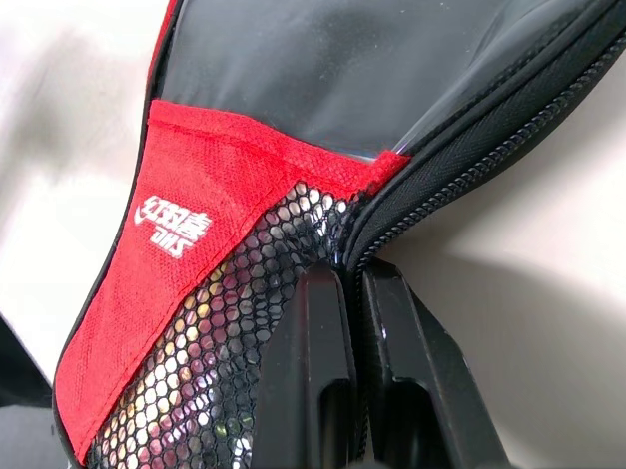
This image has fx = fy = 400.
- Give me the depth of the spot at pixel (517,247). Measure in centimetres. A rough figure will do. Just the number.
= 9
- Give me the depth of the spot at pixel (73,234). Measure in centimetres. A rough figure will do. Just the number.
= 21
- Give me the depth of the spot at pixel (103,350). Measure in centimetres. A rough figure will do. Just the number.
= 13
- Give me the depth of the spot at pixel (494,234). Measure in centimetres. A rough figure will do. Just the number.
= 9
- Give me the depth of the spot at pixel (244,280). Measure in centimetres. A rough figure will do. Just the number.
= 10
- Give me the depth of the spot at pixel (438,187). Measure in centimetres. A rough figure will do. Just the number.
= 8
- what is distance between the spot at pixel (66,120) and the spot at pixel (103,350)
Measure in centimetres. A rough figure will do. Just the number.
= 19
